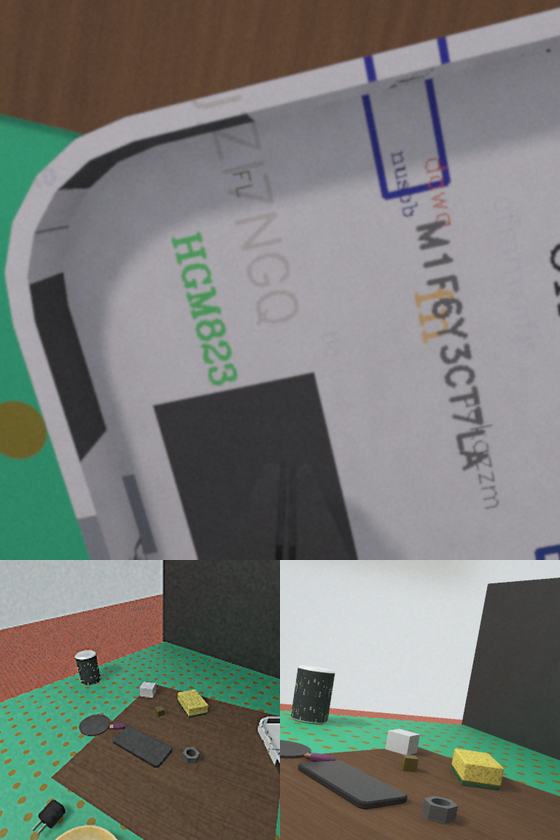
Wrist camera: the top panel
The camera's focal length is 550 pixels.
camera depth of the surface at (228,119) - 4.5 inches
distance from the tray at (370,300) to the surface at (554,368) - 1.9 inches
est. distance the surface at (99,385) to the surface at (212,443) - 1.3 inches
range to the tray at (370,300) - 5.3 inches
